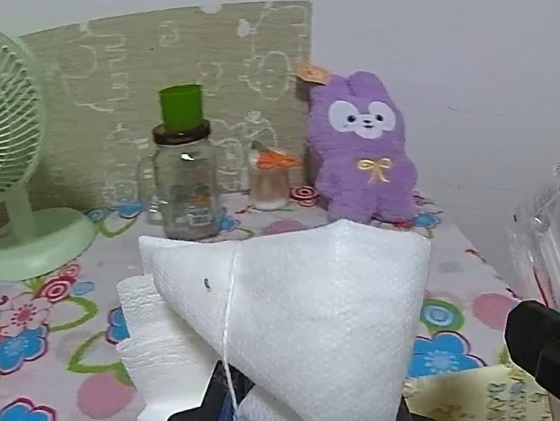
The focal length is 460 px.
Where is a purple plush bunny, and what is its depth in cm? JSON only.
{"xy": [368, 176], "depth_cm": 56.3}
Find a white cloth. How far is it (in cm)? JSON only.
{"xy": [314, 313], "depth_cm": 8.4}
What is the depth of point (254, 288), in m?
0.095
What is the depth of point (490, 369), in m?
0.233
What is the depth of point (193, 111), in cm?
49.8
